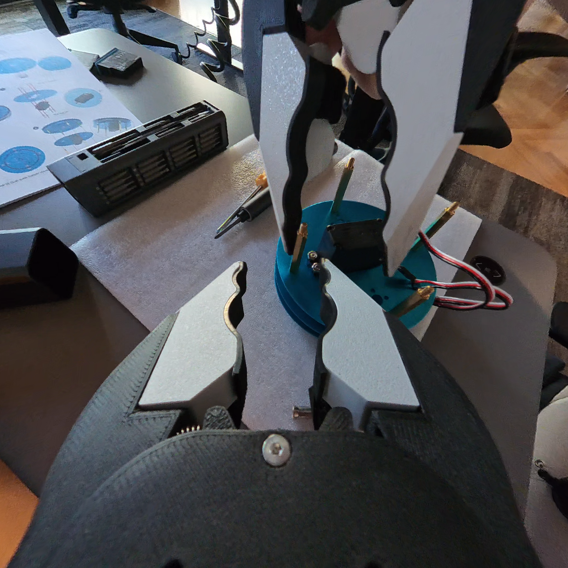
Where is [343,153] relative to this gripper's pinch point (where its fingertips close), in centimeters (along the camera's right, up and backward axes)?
(7.7, 15.2, -15.1)

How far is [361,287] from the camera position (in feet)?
0.56

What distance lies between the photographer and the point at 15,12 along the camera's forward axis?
5.957ft

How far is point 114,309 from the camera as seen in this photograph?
189 mm

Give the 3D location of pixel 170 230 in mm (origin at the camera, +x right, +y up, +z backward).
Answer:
(-107, 50, -225)

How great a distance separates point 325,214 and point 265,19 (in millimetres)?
119

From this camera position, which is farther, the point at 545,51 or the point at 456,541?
the point at 545,51

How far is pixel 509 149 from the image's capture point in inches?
65.49

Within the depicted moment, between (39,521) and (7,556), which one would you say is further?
(7,556)

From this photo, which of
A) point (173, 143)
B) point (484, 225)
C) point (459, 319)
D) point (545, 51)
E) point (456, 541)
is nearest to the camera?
point (456, 541)

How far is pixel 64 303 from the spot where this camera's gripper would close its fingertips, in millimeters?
178

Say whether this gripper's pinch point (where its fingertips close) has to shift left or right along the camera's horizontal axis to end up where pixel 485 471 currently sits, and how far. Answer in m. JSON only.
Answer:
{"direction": "right", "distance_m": 0.043}

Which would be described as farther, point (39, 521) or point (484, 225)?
point (484, 225)

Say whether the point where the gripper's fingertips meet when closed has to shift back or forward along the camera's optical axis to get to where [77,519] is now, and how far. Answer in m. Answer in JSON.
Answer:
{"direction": "back", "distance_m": 0.111}

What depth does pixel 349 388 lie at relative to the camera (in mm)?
66

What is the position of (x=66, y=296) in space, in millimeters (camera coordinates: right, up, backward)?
(-167, -10, -183)

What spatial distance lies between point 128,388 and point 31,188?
0.29 meters

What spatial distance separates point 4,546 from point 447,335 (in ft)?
0.95

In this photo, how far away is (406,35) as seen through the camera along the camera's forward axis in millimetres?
78

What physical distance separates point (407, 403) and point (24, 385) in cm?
23.1

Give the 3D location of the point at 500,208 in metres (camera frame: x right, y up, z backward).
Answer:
(1.249, 0.435, -1.371)

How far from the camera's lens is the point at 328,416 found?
5.9 centimetres

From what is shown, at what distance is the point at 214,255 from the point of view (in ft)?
0.71

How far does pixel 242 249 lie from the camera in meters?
0.22

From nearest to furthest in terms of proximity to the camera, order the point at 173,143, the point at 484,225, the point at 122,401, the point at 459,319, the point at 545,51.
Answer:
the point at 122,401, the point at 459,319, the point at 173,143, the point at 484,225, the point at 545,51

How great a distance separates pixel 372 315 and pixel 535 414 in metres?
0.20

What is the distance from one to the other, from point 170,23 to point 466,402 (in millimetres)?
3120
